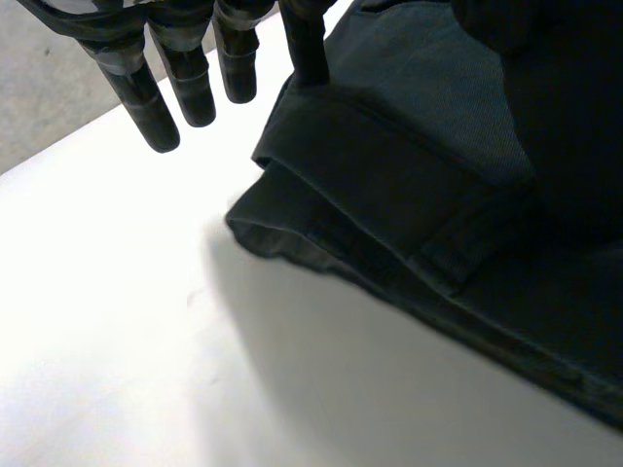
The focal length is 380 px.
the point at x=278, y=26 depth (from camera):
54.5 cm.
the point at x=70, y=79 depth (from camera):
54.4 cm.
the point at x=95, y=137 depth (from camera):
49.1 cm.
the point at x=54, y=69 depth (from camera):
53.1 cm.
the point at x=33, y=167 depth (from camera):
51.3 cm.
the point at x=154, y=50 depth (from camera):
56.9 cm.
